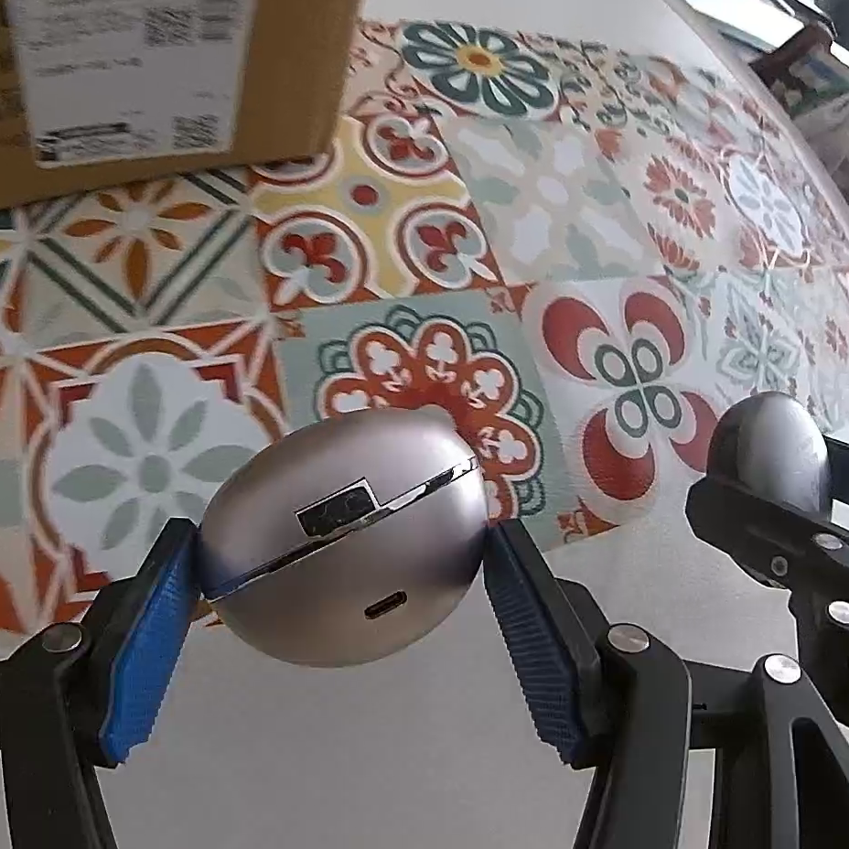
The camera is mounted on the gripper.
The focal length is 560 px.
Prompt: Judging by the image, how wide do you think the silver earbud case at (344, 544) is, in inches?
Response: 2.4 in

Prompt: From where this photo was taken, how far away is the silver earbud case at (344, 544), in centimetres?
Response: 10.0 cm

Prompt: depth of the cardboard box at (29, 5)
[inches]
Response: 4.6 in

